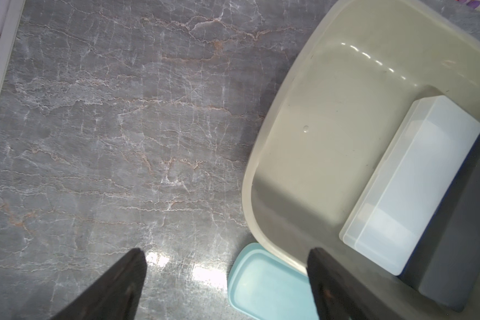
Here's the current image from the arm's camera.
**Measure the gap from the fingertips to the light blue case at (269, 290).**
0.173 metres

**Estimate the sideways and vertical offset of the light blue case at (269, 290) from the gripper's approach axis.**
right 0.056 metres; down 0.150 metres

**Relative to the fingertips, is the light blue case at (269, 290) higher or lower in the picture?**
lower

